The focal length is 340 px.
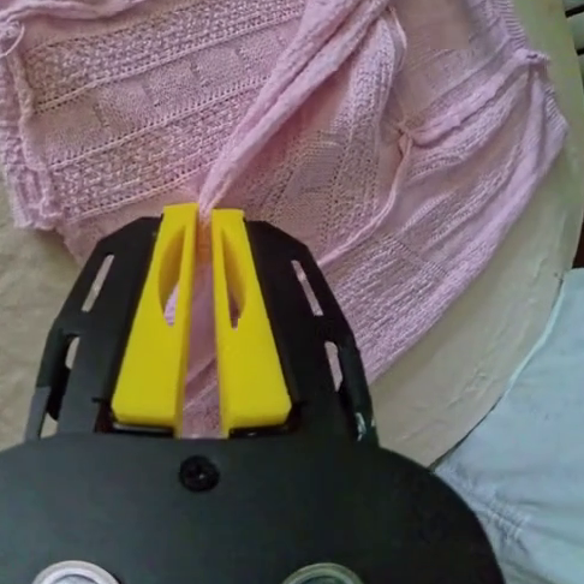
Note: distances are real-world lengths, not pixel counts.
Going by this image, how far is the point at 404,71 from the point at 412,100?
2.3 centimetres

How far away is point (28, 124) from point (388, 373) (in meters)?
0.295

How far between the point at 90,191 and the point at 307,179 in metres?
0.125

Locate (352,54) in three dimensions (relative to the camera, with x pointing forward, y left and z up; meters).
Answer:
(0.191, -0.049, 0.153)

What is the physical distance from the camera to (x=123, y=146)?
14.2 centimetres

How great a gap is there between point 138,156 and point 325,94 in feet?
0.397

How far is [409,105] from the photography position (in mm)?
227

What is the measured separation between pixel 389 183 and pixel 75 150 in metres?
0.203

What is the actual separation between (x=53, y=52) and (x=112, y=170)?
0.071m

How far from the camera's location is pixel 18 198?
0.120 m

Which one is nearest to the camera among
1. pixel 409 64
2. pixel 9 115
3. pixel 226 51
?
pixel 9 115

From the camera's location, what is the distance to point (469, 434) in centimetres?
39.0

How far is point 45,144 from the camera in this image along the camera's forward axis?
0.124m

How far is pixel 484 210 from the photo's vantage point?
0.284m

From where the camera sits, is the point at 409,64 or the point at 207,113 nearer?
the point at 207,113

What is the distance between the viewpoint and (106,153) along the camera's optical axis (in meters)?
0.141

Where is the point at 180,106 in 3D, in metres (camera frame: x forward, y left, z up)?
(0.153, 0.056, 0.097)

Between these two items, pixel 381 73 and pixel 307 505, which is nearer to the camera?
pixel 307 505

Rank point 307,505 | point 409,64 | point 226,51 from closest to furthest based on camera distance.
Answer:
point 307,505 < point 226,51 < point 409,64

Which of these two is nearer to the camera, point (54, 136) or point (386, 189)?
point (54, 136)

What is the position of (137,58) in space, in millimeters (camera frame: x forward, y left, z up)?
(134, 77, 121)

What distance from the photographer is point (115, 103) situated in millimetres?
132

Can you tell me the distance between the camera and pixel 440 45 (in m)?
0.234
